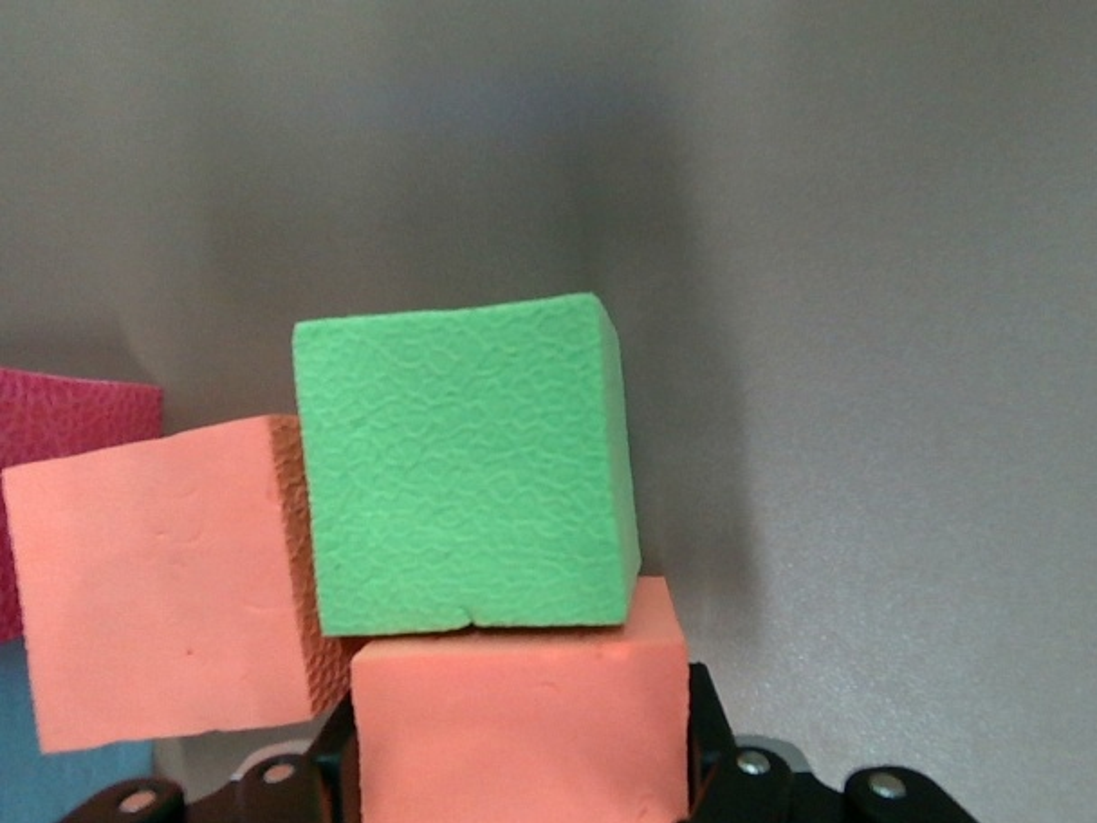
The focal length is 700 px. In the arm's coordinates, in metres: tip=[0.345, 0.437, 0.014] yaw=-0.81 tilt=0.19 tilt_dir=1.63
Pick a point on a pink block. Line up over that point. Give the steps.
Pink block: at (518, 748)
Spot straight below the gripper: (535, 690)
Offset right in the image ≈ 0.006 m, after correcting for the viewing angle (in raw pixels, the point is left of the landing spot)
Offset up in the image ≈ 0.004 m
Image right, in the arm's axes = (cos(yaw), sin(yaw)) = (cos(-0.81), sin(-0.81)) = (0.689, -0.724)
Image up, in the arm's axes = (-sin(yaw), cos(yaw)) = (0.724, 0.689)
Move = offset right * image right + offset up * image up = 0.006 * (0.689, -0.724) + 0.004 * (0.724, 0.689) = (0.007, -0.002) m
Goal = tip + move = (0.345, 0.437) + (0.007, -0.002) = (0.352, 0.435) m
Distance to move = sqrt(0.007^2 + (-0.002)^2) = 0.007 m
Already lined up (within 0.02 m)? 0.007 < 0.02, so yes
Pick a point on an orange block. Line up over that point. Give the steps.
Orange block: at (163, 551)
Spot straight below the gripper: (535, 690)
Offset right in the image ≈ -0.061 m
Offset up in the image ≈ 0.039 m
Image right, in the arm's axes = (cos(yaw), sin(yaw)) = (cos(-0.81), sin(-0.81)) = (0.689, -0.724)
Image up, in the arm's axes = (-sin(yaw), cos(yaw)) = (0.724, 0.689)
Move = offset right * image right + offset up * image up = -0.061 * (0.689, -0.724) + 0.039 * (0.724, 0.689) = (-0.014, 0.071) m
Goal = tip + move = (0.345, 0.437) + (-0.014, 0.071) = (0.331, 0.508) m
Distance to move = sqrt((-0.014)^2 + 0.071^2) = 0.072 m
Already lined up (within 0.02 m)? 0.072 >= 0.02, so no
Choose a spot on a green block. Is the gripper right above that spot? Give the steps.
Green block: at (462, 432)
Spot straight below the gripper: (535, 690)
Offset right in the image ≈ -0.002 m
Offset up in the image ≈ 0.060 m
Image right, in the arm's axes = (cos(yaw), sin(yaw)) = (cos(-0.81), sin(-0.81)) = (0.689, -0.724)
Image up, in the arm's axes = (-sin(yaw), cos(yaw)) = (0.724, 0.689)
Move = offset right * image right + offset up * image up = -0.002 * (0.689, -0.724) + 0.060 * (0.724, 0.689) = (0.042, 0.043) m
Goal = tip + move = (0.345, 0.437) + (0.042, 0.043) = (0.387, 0.480) m
Distance to move = sqrt(0.042^2 + 0.043^2) = 0.060 m
Lined up (within 0.02 m)? 0.060 >= 0.02, so no
